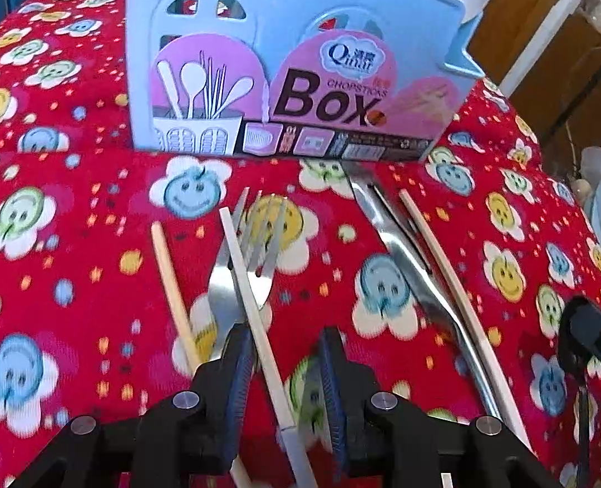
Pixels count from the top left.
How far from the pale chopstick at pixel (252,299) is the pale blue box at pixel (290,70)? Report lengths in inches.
About 3.8 in

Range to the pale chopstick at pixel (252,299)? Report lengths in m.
About 0.129 m

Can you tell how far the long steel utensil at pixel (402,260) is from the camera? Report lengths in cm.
About 15.7 cm

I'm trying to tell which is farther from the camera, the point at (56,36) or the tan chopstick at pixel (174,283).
The point at (56,36)

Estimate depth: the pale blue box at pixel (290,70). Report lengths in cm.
About 13.5 cm

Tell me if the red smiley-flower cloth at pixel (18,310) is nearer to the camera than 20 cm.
Yes

